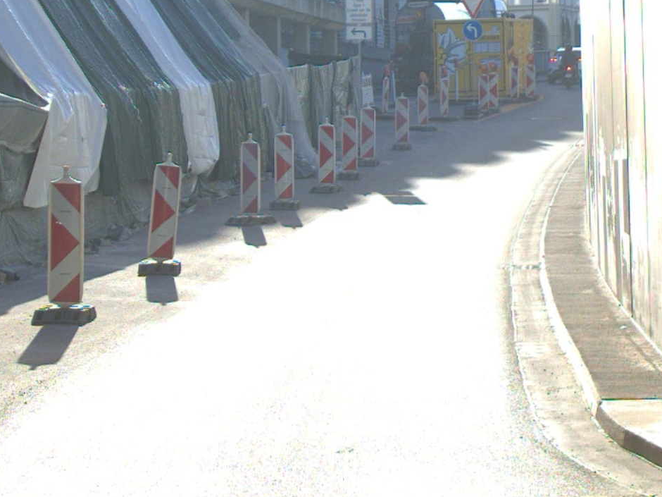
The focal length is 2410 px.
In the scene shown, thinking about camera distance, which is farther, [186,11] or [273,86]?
[273,86]

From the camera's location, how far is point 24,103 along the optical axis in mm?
25324

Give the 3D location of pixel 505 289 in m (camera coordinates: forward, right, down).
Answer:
(24.46, 1.76, 0.41)

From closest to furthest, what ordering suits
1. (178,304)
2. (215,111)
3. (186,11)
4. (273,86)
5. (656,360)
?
(656,360), (178,304), (215,111), (186,11), (273,86)

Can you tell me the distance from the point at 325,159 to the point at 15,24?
62.0ft

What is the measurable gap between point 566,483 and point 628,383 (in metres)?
3.60

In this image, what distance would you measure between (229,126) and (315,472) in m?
28.5

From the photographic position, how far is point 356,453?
40.8ft

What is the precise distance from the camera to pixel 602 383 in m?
15.7

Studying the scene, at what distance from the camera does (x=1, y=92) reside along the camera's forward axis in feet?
80.8

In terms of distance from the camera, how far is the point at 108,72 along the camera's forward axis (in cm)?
3089

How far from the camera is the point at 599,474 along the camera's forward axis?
38.2 ft

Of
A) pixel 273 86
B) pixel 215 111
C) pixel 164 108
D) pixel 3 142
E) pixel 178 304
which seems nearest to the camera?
pixel 178 304

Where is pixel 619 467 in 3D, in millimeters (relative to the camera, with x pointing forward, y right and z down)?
(11938, 1415, 1064)

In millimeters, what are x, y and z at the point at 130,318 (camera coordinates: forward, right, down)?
(20709, -1718, 594)

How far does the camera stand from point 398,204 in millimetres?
39043

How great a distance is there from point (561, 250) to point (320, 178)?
16.2m

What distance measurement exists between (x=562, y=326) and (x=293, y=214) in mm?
16751

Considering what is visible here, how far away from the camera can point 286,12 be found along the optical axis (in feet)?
202

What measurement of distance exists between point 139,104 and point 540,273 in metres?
7.50

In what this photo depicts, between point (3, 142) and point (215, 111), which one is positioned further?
point (215, 111)

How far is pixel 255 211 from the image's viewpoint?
37.7m

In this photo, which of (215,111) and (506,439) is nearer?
(506,439)
